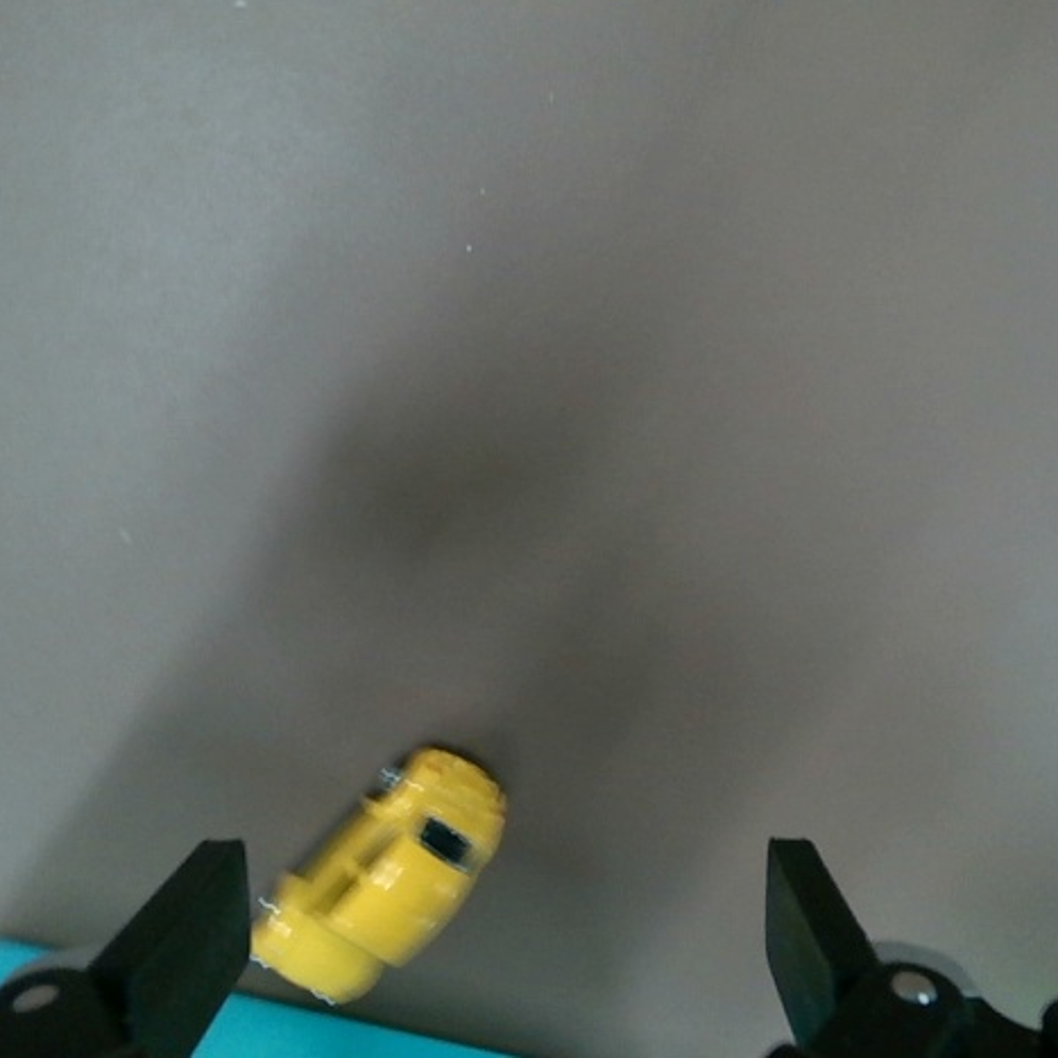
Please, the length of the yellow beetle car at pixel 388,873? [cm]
It's about 9.8 cm long.
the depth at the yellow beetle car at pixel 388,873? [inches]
The depth is 11.7 in.
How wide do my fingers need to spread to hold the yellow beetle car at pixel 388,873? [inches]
About 2.2 in, judging by the image.
